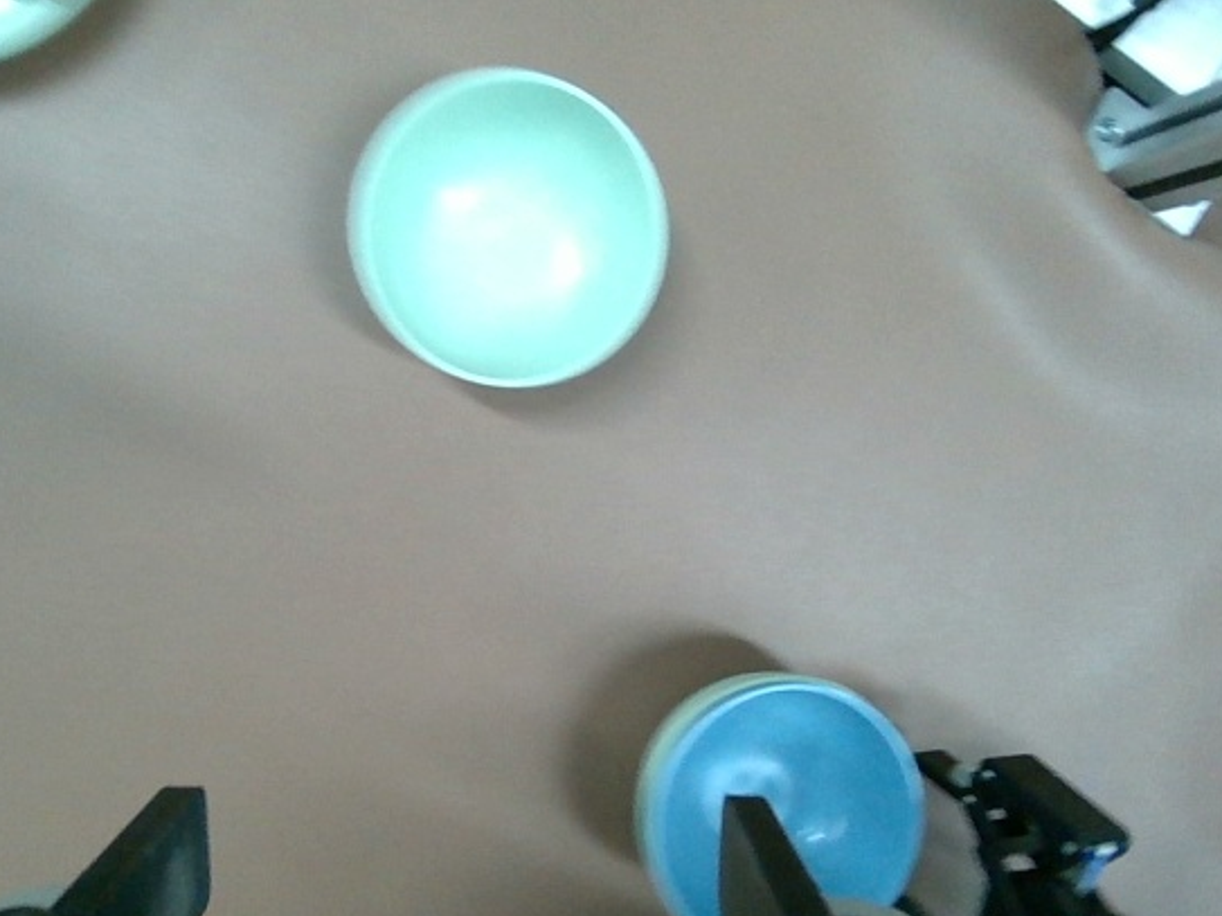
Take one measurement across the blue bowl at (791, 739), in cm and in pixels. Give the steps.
Actual size ≈ 13.6 cm
Edges: (639, 848), (912, 756)
Apparent size = √((912 − 639)² + (848 − 756)²) = 288 px
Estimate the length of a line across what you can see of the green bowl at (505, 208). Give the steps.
Actual size ≈ 13.5 cm
Edges: (507, 68), (507, 385)
Apparent size = 385 − 68 = 317 px
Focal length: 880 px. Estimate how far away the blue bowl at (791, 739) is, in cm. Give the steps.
Depth = focal length × actual size ÷ apparent size = 880 × 13.6 ÷ 288 = 41.6 cm
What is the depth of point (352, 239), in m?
0.428
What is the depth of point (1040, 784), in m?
0.391
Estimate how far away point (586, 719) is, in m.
0.465
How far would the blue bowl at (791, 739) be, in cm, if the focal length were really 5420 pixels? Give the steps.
Depth = focal length × actual size ÷ apparent size = 5420 × 13.6 ÷ 288 = 255.9 cm
